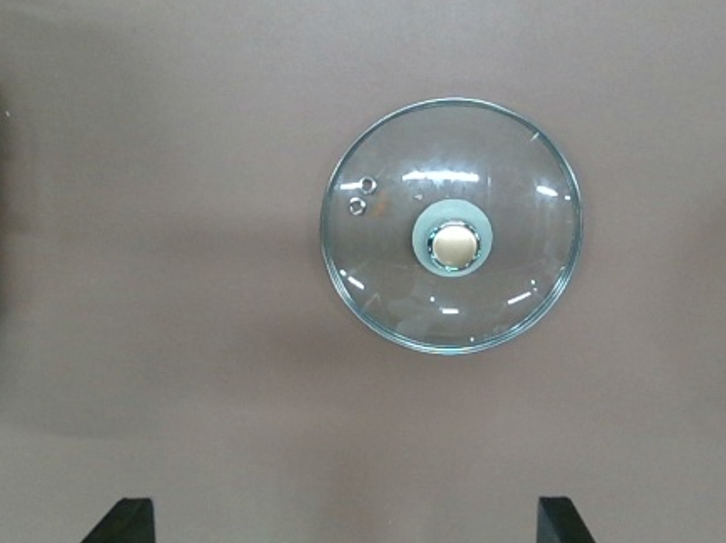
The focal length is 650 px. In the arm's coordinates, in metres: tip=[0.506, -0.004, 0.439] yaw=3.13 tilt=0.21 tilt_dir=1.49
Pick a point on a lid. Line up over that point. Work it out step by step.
Lid: at (453, 208)
Spot straight below the gripper: (383, 189)
Offset right in the picture ≈ 0.062 m
Offset up in the picture ≈ -0.016 m
Picture right, in the arm's axes = (cos(yaw), sin(yaw)) = (cos(3.13), sin(3.13)) = (-1.000, 0.012)
Picture up, in the arm's axes = (-sin(yaw), cos(yaw)) = (-0.012, -1.000)
Move = offset right × picture right + offset up × picture up = 0.062 × (-1.000, 0.012) + (-0.016) × (-0.012, -1.000) = (-0.062, 0.017) m
Target = tip + move = (0.506, -0.004) + (-0.062, 0.017) = (0.444, 0.013) m
Length of the move = √((-0.062)² + 0.017²) = 0.064 m
Lined up before moving (within 0.02 m)? 0.064 ≥ 0.02, so no
